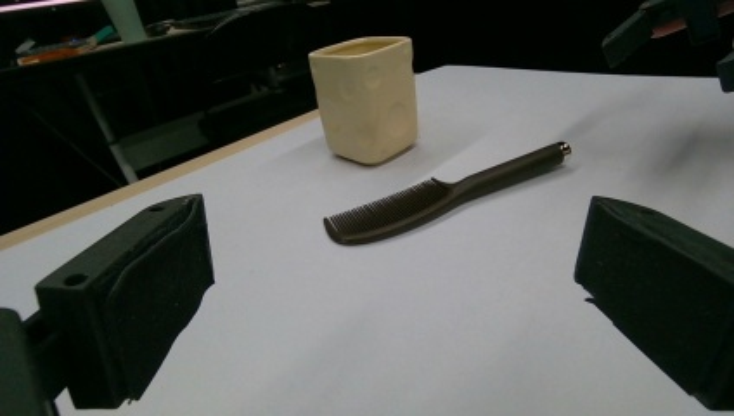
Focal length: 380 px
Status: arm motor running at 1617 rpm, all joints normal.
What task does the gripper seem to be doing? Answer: It seems to be getting ready to pick up the comb.
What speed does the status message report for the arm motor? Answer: The arm motor is reported to be running at 1617 rpm.
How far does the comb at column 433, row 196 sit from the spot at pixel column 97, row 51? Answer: Around 39.1 inches.
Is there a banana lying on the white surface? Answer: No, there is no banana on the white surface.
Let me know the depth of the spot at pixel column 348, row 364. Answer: Around 7.7 inches.
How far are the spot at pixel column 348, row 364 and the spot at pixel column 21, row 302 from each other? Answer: Around 10.2 inches.
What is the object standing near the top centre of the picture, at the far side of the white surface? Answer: It is a cream-coloured, cup-like container with dimpled sides.
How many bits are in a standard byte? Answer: Eight bits
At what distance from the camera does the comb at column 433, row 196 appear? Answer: Around 12.2 inches.
